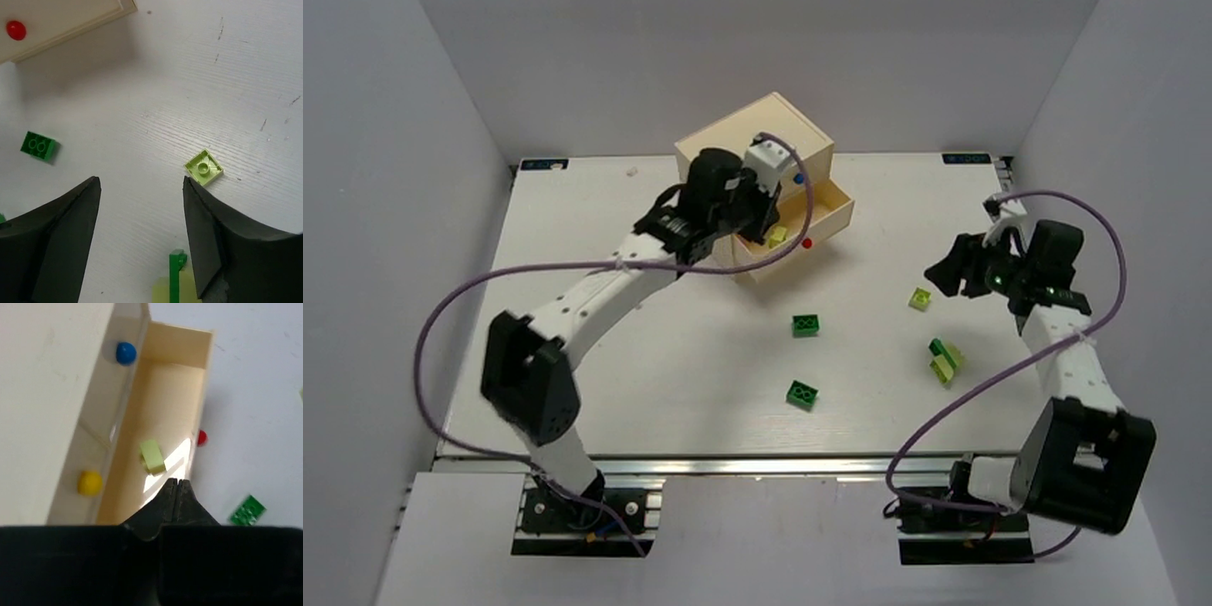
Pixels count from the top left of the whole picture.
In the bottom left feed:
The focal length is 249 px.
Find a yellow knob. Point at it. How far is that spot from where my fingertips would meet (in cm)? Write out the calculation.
Where the fingertips would meet: at (179, 484), depth ≈ 14.9 cm
Yellow knob: at (89, 482), depth ≈ 17.6 cm
Forward = object depth - fingertip depth = 17.6 - 14.9 = 2.7 cm
Right of the fingertips ≈ -6.5 cm
Down from the fingertips ≈ 0.2 cm
Distance = √(forward² + right² + down²) = √(2.7² + (-6.5)² + 0.2²) = 7.0 cm
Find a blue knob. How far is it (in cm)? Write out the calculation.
Location: (125, 351)
Edges: (126, 342), (126, 365)
Apparent size = 365 - 342 = 23 px
True size ≈ 1.8 cm
Distance = focal length · true size / apparent size = 249 · 1.8 / 23 = 19.5 cm
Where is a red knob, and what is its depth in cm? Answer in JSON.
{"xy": [203, 437], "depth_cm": 27.3}
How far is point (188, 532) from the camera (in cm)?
3.3
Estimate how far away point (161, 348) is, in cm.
30.7
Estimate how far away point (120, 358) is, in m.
0.199
